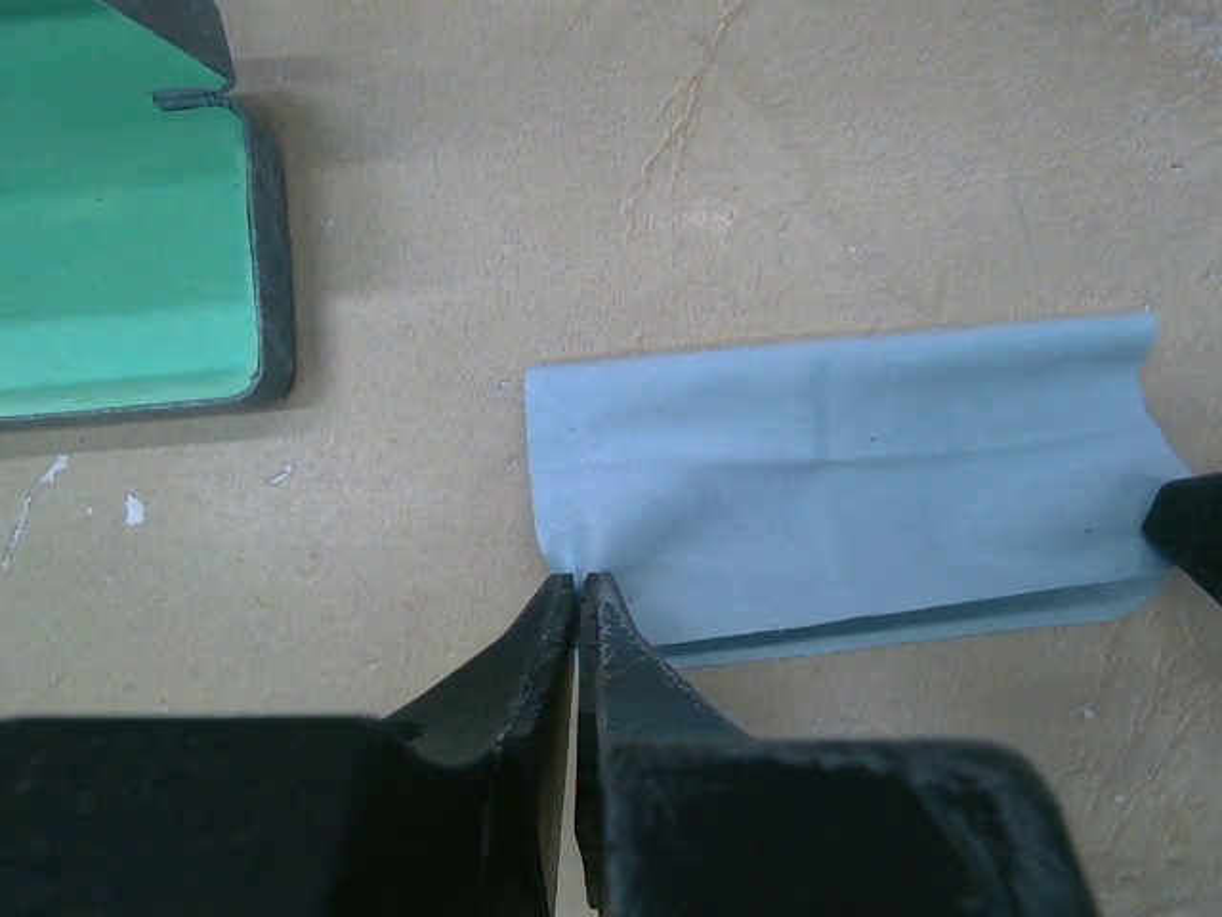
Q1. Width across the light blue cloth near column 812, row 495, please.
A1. roughly 6.8 centimetres

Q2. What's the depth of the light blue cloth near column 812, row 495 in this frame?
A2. That's 16.4 centimetres.

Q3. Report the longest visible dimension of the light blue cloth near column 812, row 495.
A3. Around 14.3 centimetres long.

